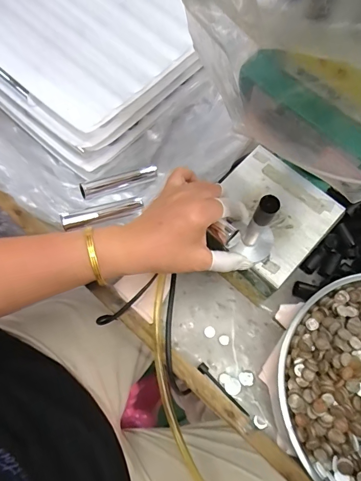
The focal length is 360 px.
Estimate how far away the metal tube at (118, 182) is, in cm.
42.0
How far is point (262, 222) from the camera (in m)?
0.323
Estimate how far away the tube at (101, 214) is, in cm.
40.2
